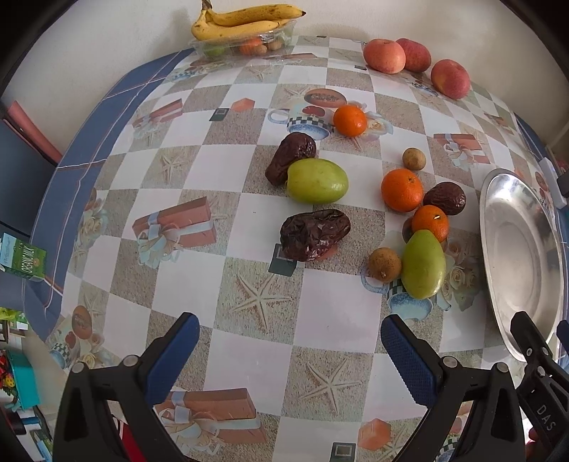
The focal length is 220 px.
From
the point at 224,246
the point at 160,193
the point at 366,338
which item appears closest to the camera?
the point at 366,338

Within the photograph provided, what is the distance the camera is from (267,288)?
176 millimetres

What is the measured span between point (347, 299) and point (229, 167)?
0.566ft

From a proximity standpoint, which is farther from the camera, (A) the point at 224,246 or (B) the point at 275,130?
(B) the point at 275,130

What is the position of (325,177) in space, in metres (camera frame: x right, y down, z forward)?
(0.029, -0.057, 0.163)

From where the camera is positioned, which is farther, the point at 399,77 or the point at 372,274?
the point at 399,77

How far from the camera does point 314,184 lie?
0.163m

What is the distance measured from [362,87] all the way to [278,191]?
0.701 feet

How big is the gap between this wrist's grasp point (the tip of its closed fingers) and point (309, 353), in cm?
5.9

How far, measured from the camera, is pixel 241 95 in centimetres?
24.3

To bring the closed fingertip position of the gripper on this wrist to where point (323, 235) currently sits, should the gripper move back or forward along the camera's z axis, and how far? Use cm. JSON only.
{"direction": "forward", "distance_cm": 2.4}

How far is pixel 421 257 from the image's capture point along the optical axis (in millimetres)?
142

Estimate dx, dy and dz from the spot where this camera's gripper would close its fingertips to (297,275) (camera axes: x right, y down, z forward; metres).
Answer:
(0.008, -0.014, 0.047)

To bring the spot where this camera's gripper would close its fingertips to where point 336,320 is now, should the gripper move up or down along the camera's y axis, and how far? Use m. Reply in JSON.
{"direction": "down", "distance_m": 0.022}

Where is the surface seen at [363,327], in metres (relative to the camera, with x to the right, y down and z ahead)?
(0.062, 0.063, 0.163)

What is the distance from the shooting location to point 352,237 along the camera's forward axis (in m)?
0.184

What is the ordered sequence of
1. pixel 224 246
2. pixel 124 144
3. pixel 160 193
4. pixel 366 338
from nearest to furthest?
pixel 366 338
pixel 224 246
pixel 160 193
pixel 124 144

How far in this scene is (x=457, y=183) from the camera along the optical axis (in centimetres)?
19.5

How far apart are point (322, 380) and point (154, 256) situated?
19.3 centimetres

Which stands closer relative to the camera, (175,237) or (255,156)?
(175,237)

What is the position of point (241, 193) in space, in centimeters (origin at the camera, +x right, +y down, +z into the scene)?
(-4.5, -5.4, 20.1)

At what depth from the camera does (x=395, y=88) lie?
0.235m

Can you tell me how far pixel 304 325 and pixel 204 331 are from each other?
8.5 centimetres

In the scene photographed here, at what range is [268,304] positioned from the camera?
17.3cm

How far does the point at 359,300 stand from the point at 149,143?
32.3 cm

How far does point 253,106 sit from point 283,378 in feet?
0.995

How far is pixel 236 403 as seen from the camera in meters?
0.147
